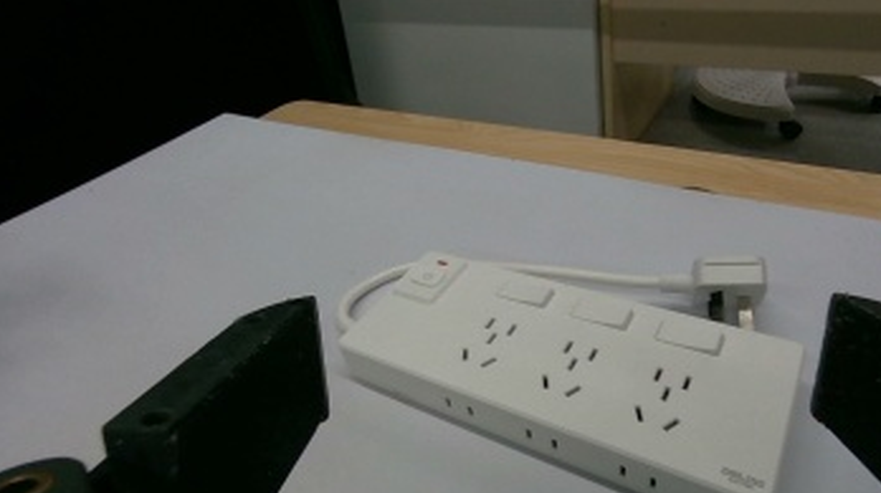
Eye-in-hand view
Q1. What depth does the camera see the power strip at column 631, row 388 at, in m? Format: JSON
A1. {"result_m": 0.240}

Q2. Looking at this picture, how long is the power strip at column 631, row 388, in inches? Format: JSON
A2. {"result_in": 8.3}

